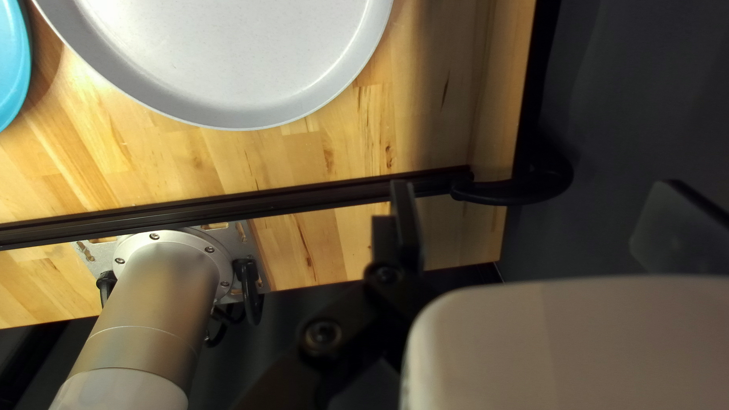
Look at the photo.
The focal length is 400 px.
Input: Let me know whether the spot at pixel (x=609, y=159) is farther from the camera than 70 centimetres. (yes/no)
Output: no
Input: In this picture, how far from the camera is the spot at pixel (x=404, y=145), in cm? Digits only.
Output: 39.2
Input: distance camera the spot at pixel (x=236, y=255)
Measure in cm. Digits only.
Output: 45.9
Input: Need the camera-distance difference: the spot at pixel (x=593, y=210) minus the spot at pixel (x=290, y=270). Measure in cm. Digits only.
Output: -6.5
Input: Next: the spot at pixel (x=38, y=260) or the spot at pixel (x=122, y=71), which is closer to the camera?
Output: spot at pixel (x=122, y=71)
